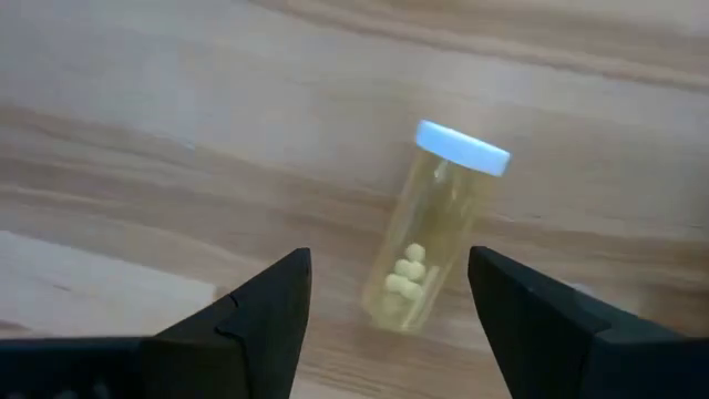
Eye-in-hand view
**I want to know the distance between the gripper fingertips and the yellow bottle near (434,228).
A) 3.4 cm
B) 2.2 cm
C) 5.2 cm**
B

